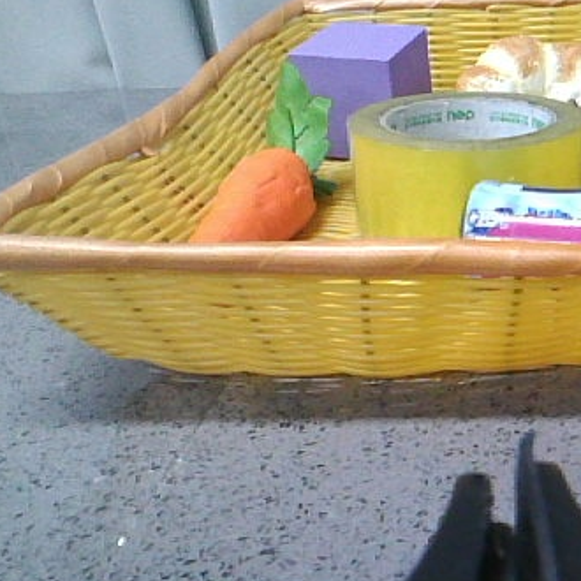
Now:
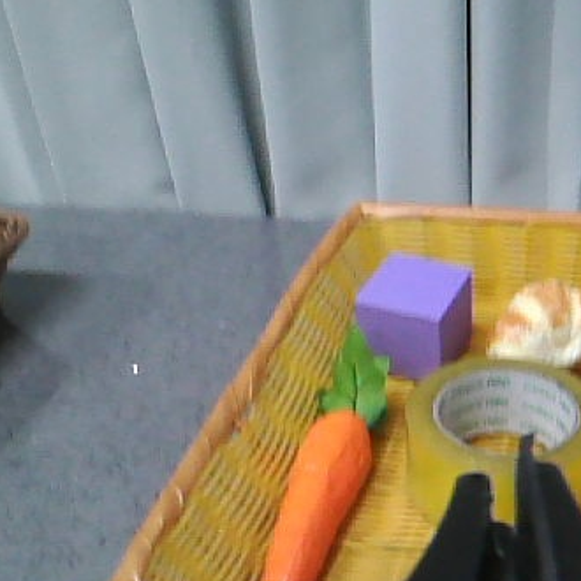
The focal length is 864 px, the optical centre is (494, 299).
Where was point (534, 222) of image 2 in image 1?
[498, 2]
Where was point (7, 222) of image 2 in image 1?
out of view
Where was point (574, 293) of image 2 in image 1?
[547, 44]
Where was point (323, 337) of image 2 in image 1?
[258, 111]
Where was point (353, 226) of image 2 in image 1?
[292, 16]
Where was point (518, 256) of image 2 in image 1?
[484, 48]
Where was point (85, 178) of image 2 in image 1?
[14, 60]
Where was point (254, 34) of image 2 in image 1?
out of view
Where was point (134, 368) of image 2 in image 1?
hidden
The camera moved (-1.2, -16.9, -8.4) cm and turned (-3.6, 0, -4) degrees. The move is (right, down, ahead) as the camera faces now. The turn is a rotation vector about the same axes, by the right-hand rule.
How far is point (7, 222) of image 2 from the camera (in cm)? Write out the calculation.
Match in image 1: out of view, so can't triangulate
Estimated depth ≈ 65.0 cm
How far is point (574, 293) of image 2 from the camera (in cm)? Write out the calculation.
Match in image 1: (547, 44)
Lens distortion: small
With the camera's turn undone = (547, 44) rotated by (3.6, 0, 4) degrees = (568, -12)
Disparity in y = -12 - 293 = -305 px
Pixels from centre = -12 - 299 = -311 px
Depth = (focal length * move down - pixels from centre * move ahead) / disparity = (864 * (-16.9) - (-311) * (-8.4)) / (-305) = (-14601.6 - 2612.4) / (-305) = -17214 / (-305) = 56.4 cm
